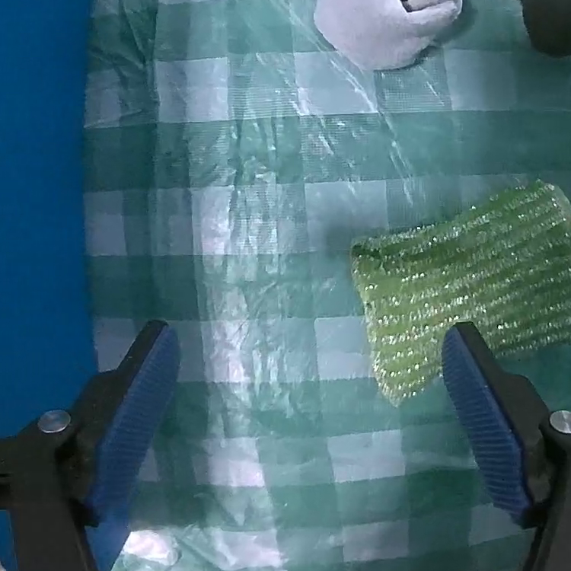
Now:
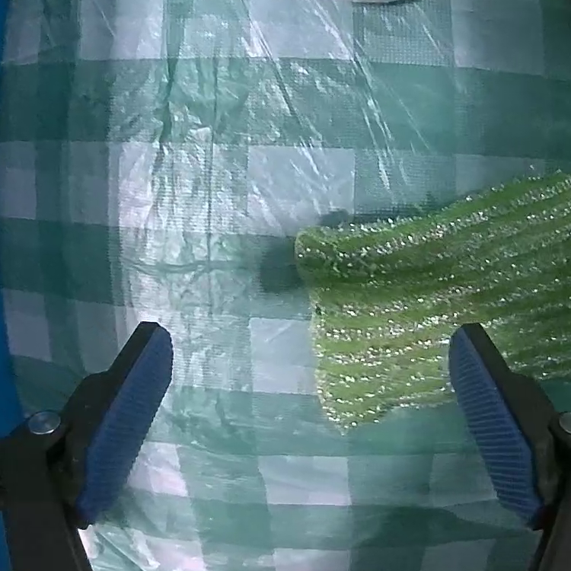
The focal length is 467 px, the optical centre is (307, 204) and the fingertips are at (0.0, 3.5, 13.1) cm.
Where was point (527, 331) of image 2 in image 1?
[530, 303]
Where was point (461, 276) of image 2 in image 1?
[474, 265]
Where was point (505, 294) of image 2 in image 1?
[508, 276]
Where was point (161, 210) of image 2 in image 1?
[238, 239]
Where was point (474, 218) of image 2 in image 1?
[479, 221]
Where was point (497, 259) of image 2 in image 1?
[500, 250]
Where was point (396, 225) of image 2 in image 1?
[423, 231]
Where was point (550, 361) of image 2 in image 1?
[551, 327]
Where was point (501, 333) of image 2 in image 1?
[510, 307]
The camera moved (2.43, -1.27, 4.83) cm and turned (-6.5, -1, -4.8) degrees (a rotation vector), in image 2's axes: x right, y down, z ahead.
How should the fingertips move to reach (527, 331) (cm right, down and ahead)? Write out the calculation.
Same point in image 1: (530, 303)
Lens distortion: noticeable, but triangulation still works here
Corrected for the turn = (530, 303) rotated by (6.5, 1, 4.8) degrees = (529, 268)
Disparity in y = 268 − 331 = -63 px
Pixels from centre = 268 − 204 = 64 px
Depth = (focal length × move down − pixels from centre × move ahead) / disparity = (467 × (-1.27) − 64 × 4.83) / (-63) = (-593.09 − 309.12) / (-63) = -902.21 / (-63) = 14.3 cm
Right of the camera ≈ 7.6 cm
Down from the camera ≈ 4.4 cm
From the fingertips = (right, down, depth) − fingertips = (7.6, 4.4, 14.3) − (0.0, 3.5, 13.1) = (7.6, 0.9, 1.2) cm
Is that point where the fingertips would close? no
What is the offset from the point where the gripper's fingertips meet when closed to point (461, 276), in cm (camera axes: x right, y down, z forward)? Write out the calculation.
Same point in image 1: (474, 265)
Lens distortion: small
Corrected for the turn = (474, 265) rotated by (6.5, 1, 4.8) degrees = (478, 226)
Disparity in y = 226 − 276 = -50 px
Pixels from centre = 226 − 204 = 22 px
Depth = (focal length × move down − pixels from centre × move ahead) / disparity = (467 × (-1.27) − 22 × 4.83) / (-50) = (-593.09 − 106.26) / (-50) = -699.35 / (-50) = 14.0 cm
Right of the camera ≈ 4.8 cm
Down from the camera ≈ 2.3 cm
From the fingertips = (right, down, depth) − fingertips = (4.8, 2.3, 14.0) − (0.0, 3.5, 13.1) = (4.8, -1.2, 0.9) cm
Is that point where the fingertips would close? maybe
